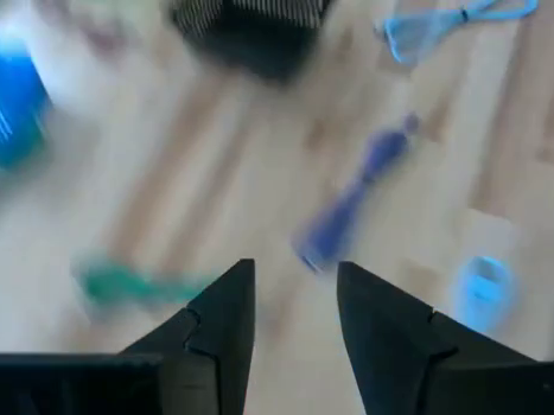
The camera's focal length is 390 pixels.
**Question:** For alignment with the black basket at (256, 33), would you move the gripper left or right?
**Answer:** Left.

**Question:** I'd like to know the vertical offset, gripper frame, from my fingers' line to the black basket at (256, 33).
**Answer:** Up 10.5 cm.

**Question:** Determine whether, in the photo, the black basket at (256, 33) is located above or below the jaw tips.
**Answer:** Above.

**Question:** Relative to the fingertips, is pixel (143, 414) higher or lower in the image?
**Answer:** Lower.

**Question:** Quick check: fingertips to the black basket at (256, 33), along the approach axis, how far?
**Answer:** 40.3 cm.

